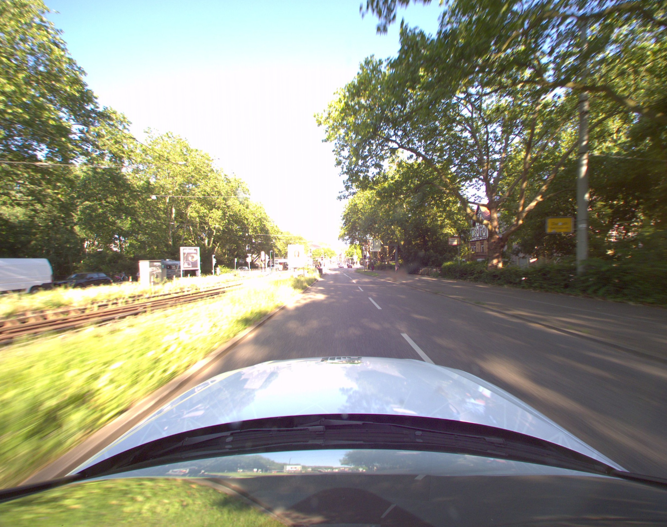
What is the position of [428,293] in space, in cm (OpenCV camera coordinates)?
(476, 165, 1313)

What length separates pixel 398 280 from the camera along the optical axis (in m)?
21.8

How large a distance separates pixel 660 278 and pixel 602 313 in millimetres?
2668

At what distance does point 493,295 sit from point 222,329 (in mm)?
10807

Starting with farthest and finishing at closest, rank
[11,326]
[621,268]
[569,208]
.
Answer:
[569,208], [621,268], [11,326]

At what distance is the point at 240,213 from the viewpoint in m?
46.9

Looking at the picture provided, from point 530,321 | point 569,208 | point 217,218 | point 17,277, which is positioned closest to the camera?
point 530,321

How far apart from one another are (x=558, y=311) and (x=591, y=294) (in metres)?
3.74

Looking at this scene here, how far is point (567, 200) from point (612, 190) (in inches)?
217

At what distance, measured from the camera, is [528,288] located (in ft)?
41.4

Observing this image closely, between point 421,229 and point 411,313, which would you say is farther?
point 421,229

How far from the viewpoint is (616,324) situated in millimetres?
5780

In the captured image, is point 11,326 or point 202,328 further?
point 11,326

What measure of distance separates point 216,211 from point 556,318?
130ft

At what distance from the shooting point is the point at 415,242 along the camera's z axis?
2968 centimetres

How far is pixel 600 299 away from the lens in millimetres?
8968

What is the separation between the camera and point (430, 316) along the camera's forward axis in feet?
23.8

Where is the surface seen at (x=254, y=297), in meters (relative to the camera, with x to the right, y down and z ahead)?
(-2.90, 1.21, 8.69)

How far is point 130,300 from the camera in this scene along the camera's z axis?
12154 mm

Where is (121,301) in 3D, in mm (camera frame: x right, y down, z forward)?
(-10849, 1973, 12483)

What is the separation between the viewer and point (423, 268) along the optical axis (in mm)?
29889

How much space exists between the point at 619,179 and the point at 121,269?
4828cm

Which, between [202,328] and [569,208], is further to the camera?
[569,208]
